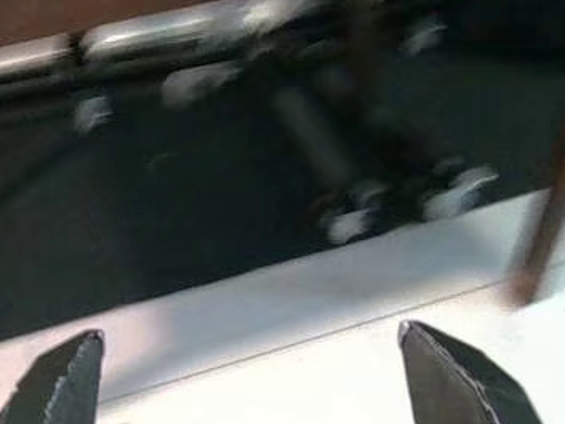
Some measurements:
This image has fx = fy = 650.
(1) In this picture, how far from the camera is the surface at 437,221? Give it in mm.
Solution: ~1194 millimeters.
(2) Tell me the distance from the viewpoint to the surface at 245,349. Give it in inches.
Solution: ~38.2 inches.
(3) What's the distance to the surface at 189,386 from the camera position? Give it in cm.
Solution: ~91.6 centimeters.
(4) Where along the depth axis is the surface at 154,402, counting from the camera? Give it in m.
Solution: ~0.894 meters.
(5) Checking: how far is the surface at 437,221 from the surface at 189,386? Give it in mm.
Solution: ~541 millimeters.
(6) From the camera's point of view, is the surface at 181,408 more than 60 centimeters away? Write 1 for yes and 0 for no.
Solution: 1
